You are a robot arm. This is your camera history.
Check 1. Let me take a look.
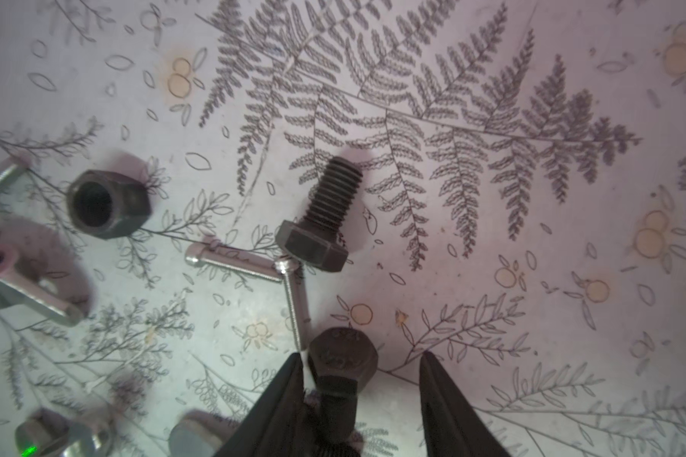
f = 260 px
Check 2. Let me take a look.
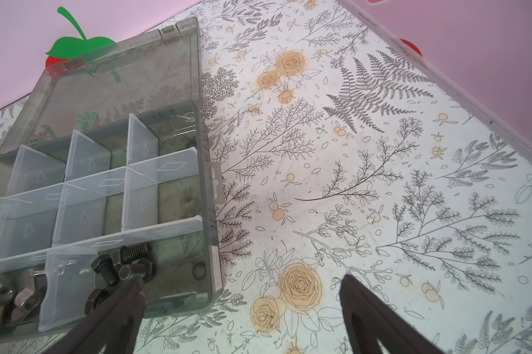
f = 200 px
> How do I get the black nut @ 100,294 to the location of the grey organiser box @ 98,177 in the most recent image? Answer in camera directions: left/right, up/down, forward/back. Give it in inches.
Left: 0.4 inches, up: 4.4 inches and forward: 0.4 inches.
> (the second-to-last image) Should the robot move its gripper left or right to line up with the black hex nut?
Left.
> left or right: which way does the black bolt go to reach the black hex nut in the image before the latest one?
Left.
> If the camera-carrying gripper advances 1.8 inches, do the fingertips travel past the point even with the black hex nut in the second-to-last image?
Yes.
